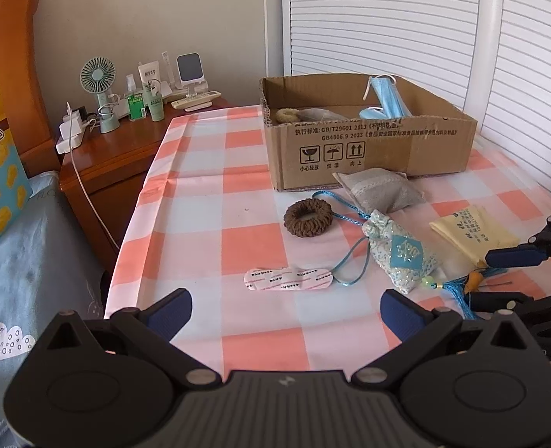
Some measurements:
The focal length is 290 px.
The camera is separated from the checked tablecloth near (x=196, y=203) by 305 mm.
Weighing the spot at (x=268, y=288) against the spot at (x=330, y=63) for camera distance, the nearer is the spot at (x=268, y=288).
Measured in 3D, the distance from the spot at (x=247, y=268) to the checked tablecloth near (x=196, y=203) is 109 mm.
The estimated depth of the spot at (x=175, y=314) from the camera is 117 mm.
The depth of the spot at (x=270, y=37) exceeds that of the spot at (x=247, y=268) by 698 mm.
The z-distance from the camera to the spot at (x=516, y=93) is 351 mm.
